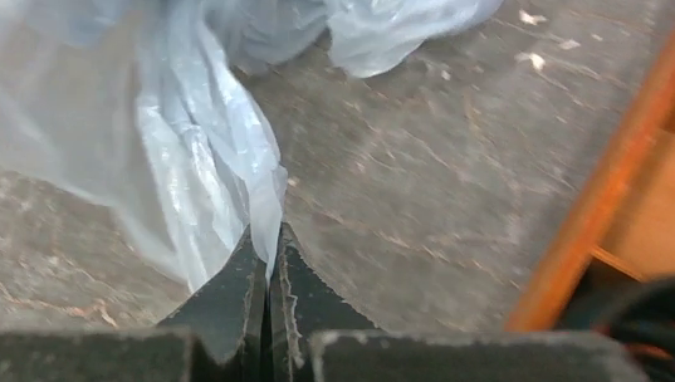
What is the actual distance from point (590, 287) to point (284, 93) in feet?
0.521

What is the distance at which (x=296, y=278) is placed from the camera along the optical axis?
101 millimetres

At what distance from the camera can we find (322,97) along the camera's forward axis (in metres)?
0.267

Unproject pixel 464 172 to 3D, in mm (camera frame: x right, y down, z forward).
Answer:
(55, -8, 248)

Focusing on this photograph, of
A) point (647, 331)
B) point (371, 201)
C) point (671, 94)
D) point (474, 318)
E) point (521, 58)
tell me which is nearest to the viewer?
point (647, 331)

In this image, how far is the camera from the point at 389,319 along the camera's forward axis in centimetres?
22.8

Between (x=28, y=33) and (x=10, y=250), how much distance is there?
16.7cm

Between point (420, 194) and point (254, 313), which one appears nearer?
point (254, 313)

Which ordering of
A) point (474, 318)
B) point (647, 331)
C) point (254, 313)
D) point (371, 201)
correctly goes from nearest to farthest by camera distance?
point (254, 313) → point (647, 331) → point (474, 318) → point (371, 201)

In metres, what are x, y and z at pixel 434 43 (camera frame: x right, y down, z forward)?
(0.047, -0.073, 0.273)

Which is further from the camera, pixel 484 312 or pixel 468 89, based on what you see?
pixel 468 89

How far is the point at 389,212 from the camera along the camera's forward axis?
0.244 m

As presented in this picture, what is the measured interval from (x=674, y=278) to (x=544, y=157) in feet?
0.328

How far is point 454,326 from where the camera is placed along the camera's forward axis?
0.740 feet

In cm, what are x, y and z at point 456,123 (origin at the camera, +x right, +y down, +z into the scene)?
(5.4, -3.1, 25.7)

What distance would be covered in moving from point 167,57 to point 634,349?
16.3cm

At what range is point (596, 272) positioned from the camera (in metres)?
0.182

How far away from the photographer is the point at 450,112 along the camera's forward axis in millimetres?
259

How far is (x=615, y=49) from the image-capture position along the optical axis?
264 mm

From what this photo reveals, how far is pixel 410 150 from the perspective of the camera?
254 millimetres

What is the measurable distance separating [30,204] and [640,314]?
0.258 m

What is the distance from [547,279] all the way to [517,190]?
0.063m

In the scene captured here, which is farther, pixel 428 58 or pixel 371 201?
pixel 428 58
